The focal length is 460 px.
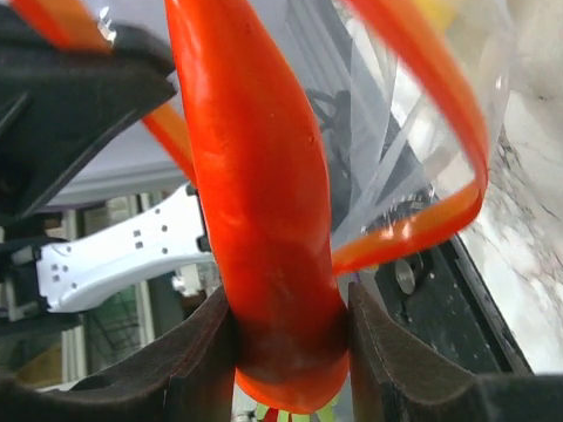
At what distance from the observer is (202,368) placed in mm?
86

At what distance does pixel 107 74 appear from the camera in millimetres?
117

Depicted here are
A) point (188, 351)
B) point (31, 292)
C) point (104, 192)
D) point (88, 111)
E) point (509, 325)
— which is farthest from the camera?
point (104, 192)

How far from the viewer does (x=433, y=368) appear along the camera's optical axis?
0.243 feet

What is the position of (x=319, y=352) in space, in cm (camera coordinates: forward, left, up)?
(12.1, -1.0, -3.8)

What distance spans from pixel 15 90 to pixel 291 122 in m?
0.077

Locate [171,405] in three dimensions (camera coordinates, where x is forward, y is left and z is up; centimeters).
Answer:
(6.9, 1.6, -2.9)

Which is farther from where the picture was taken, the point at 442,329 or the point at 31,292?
the point at 31,292

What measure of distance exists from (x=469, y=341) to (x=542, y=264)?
102 millimetres

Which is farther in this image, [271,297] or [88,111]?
[88,111]

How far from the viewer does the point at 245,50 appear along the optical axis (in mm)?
77

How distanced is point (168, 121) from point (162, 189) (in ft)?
1.967

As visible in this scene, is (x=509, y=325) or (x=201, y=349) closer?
(x=201, y=349)

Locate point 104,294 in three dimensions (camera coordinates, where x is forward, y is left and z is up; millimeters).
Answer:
(446, 167, -80)

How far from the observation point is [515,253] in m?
0.242

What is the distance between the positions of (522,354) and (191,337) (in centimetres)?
22.8

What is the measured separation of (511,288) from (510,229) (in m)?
0.035

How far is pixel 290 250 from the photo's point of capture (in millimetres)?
101

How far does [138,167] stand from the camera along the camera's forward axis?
2.239 ft

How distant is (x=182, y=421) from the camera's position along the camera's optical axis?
7.4 centimetres

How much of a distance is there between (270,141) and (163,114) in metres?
0.066

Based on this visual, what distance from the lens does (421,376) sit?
70mm

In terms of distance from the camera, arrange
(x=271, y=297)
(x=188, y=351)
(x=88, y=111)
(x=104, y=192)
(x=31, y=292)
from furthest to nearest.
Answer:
(x=104, y=192) > (x=31, y=292) > (x=88, y=111) > (x=271, y=297) > (x=188, y=351)
